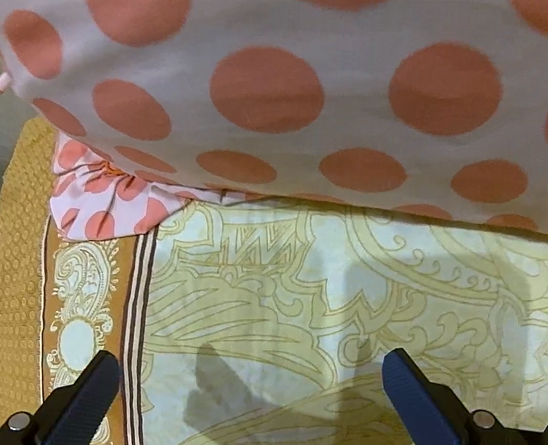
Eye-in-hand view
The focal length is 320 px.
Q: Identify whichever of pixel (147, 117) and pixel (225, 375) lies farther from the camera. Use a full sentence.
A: Looking at pixel (147, 117) and pixel (225, 375), the one further back is pixel (225, 375).
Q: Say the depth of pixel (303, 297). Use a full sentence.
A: From the viewpoint of this photo, pixel (303, 297) is 178 millimetres away.
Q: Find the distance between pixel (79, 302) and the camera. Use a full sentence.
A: Relative to the camera, pixel (79, 302) sits at a depth of 224 millimetres.
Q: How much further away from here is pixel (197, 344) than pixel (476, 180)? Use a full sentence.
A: Taking pixel (476, 180) as the reference, pixel (197, 344) is farther away by 76 millimetres.
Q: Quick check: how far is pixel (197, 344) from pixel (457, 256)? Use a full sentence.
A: The estimated distance from pixel (457, 256) to pixel (197, 344) is 165 millimetres.
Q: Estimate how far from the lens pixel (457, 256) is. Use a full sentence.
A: Relative to the camera, pixel (457, 256) sits at a depth of 157 millimetres.
